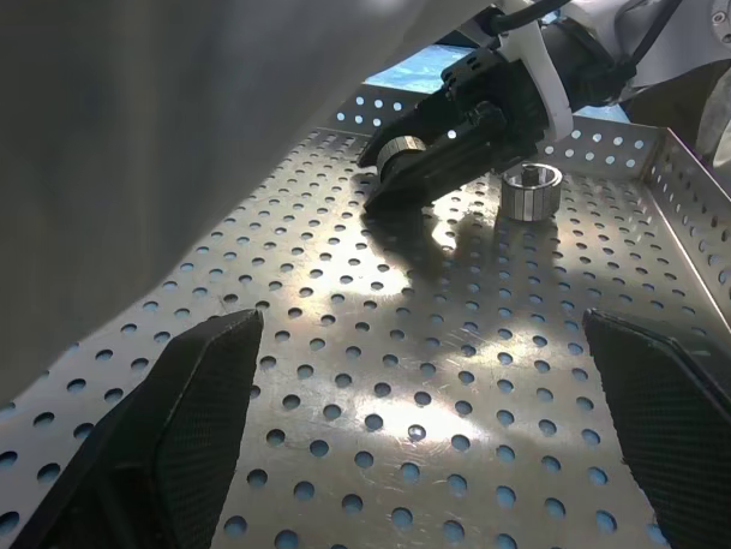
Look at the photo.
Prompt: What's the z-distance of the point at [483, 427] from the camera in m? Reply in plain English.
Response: Close to 0.163 m.

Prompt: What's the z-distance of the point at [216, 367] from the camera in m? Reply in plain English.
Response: Close to 0.079 m.

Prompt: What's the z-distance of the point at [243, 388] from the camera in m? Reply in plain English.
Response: Close to 0.091 m.

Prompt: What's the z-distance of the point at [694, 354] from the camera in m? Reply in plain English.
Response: Close to 0.071 m.

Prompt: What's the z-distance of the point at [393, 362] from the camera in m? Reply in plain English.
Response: Close to 0.186 m.

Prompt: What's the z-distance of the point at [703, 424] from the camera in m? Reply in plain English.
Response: Close to 0.065 m.

